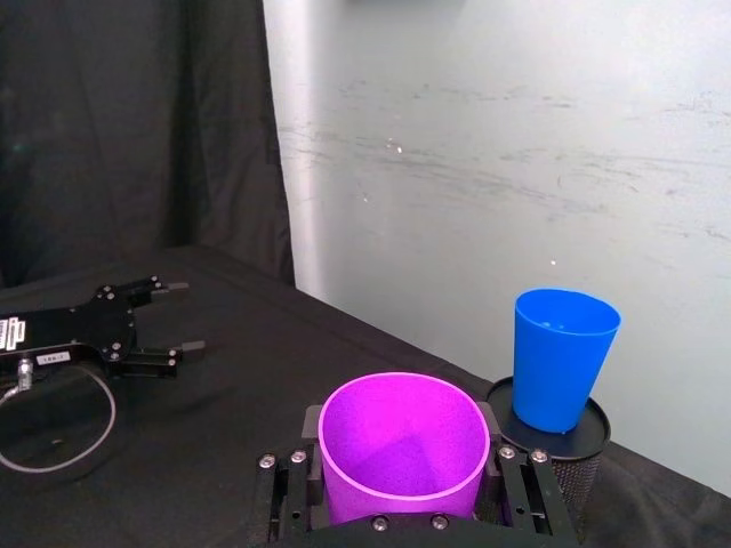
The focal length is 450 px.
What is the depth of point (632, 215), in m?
0.621
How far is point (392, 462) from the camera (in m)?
0.167
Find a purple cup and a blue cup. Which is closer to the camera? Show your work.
Purple cup: pixel (404, 438), depth ~ 16.6 cm
Blue cup: pixel (552, 353), depth ~ 26.9 cm
Comparison: 16.6 < 26.9
Closer: purple cup
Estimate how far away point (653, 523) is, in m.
0.341
